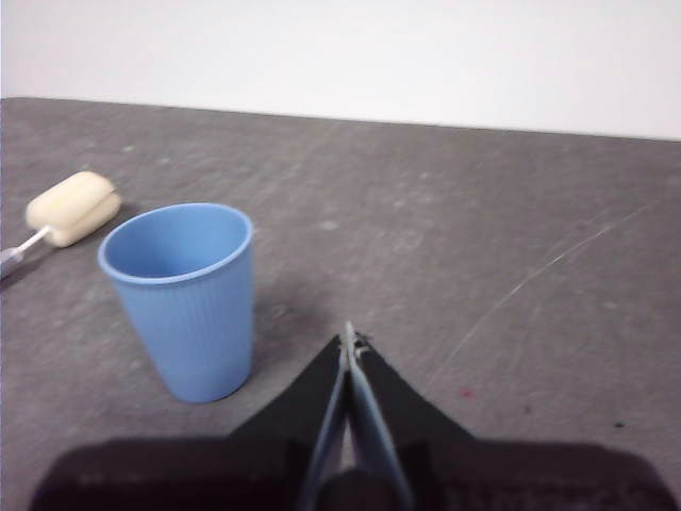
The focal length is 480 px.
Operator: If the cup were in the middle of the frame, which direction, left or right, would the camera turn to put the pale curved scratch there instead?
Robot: right
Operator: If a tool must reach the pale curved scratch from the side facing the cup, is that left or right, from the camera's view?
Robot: left
